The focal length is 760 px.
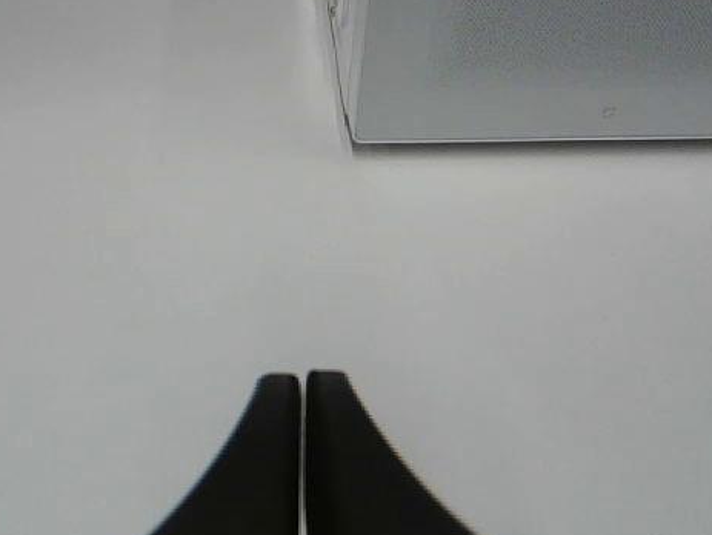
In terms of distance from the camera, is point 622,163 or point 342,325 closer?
point 342,325

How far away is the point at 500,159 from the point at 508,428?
0.698 feet

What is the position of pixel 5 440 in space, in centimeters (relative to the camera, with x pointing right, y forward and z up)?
(-17.7, 37.8, -8.7)

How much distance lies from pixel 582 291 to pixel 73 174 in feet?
1.112

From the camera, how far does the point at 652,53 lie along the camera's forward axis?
1.613 feet

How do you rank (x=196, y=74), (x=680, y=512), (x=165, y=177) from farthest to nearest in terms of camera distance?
(x=196, y=74) > (x=165, y=177) > (x=680, y=512)

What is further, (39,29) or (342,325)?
(39,29)

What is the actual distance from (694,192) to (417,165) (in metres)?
0.187

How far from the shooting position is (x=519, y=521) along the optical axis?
1.237 feet

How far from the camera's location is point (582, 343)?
44.8 centimetres

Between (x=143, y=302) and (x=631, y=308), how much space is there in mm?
289

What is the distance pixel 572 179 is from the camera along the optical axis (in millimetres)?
537

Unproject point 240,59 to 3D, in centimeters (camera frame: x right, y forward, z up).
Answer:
(-9.3, 60.2, 16.9)

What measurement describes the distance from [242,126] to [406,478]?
48.7cm

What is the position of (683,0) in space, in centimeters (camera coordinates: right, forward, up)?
(19.4, 46.5, 16.0)

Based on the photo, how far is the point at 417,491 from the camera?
0.083 m

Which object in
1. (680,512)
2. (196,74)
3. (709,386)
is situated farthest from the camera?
(196,74)

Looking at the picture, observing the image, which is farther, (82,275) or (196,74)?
(196,74)

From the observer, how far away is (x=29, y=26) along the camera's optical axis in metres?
0.611

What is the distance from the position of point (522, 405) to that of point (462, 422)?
3.5 centimetres

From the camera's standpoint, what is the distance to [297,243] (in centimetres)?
48.0

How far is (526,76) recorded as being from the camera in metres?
0.495

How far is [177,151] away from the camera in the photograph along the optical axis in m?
0.526
